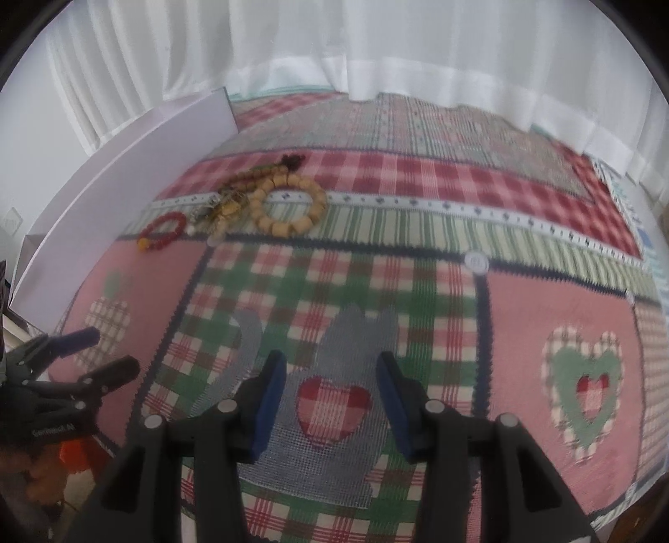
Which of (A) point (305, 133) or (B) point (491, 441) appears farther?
(A) point (305, 133)

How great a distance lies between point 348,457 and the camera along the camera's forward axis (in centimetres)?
13.1

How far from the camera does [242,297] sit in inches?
7.87

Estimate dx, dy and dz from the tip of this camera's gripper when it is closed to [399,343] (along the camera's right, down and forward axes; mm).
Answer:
(46, 0, 37)

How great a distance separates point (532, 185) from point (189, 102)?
593mm

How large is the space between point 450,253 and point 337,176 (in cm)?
15.2

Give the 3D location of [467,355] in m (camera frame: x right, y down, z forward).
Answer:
(0.094, 0.046, 0.153)

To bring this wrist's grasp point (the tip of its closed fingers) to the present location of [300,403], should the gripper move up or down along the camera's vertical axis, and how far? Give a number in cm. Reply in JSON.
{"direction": "down", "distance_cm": 3.7}

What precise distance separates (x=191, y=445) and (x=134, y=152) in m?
0.378

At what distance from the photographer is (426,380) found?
15.1 cm

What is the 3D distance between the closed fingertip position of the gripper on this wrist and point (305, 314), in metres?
0.062

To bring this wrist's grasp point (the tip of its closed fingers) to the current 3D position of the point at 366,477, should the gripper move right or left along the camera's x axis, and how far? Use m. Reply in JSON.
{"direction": "right", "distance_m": 0.021}

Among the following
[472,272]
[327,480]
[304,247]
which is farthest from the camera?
[304,247]

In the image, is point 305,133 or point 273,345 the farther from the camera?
point 305,133

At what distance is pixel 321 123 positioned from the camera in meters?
0.352

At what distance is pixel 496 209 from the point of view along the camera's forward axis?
0.216 metres

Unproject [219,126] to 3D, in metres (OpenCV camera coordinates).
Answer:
(-0.186, -0.273, 0.340)

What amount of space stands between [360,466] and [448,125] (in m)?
0.453

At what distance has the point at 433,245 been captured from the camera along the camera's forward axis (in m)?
0.202

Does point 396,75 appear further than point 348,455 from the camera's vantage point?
Yes

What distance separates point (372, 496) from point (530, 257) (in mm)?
232

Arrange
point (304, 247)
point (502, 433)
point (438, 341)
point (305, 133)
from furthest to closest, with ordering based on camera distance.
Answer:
point (305, 133), point (304, 247), point (438, 341), point (502, 433)

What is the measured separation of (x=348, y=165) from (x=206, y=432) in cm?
29.4

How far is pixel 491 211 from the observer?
0.710ft

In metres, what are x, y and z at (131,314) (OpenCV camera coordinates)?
(-0.204, 0.027, 0.205)

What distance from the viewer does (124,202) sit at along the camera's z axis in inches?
10.55

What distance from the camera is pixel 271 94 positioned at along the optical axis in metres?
0.483
